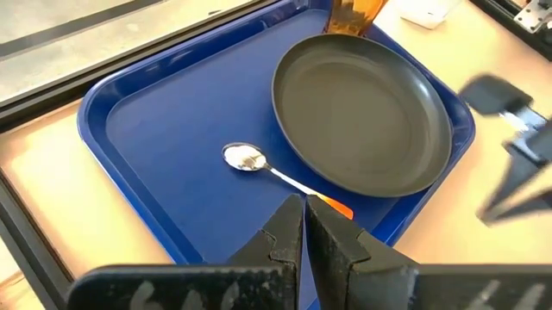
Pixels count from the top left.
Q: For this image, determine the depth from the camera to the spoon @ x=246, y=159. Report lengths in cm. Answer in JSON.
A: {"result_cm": 32.7}
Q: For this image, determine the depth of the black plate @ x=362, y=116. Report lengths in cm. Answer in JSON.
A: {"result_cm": 37.9}
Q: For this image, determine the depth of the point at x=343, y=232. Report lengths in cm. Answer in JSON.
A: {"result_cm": 7.3}
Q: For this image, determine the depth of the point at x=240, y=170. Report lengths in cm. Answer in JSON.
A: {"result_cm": 32.8}
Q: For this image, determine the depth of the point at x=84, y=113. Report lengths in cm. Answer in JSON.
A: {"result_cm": 30.0}
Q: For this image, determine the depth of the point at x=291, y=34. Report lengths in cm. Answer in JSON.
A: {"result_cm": 44.0}
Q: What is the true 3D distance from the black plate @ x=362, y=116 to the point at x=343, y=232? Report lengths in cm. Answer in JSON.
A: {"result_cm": 33.0}
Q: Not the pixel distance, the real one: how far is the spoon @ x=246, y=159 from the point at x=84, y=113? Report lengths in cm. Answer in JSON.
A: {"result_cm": 18.2}
